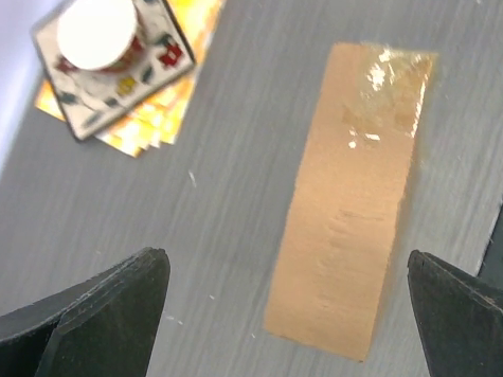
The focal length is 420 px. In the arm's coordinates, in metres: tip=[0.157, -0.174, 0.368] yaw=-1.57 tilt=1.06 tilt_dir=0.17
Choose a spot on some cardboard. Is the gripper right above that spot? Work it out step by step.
Cardboard: at (336, 268)
Going straight down, the gripper lands at: (334, 261)
Offset right in the picture ≈ 0.001 m
Offset up in the picture ≈ -0.003 m
Picture right, in the arm's axes = (cos(yaw), sin(yaw)) = (cos(-1.57), sin(-1.57)) = (0.001, -1.000)
Picture up, in the arm's axes = (-sin(yaw), cos(yaw)) = (1.000, 0.001)
Move = offset right × picture right + offset up × picture up = 0.001 × (0.001, -1.000) + (-0.003) × (1.000, 0.001) = (-0.003, -0.001) m
New position = tip + move = (0.157, -0.174) + (-0.003, -0.001) = (0.154, -0.175) m
Distance to move = √((-0.003)² + (-0.001)²) = 0.003 m
Lined up (within 0.02 m)? 0.003 < 0.02, so yes
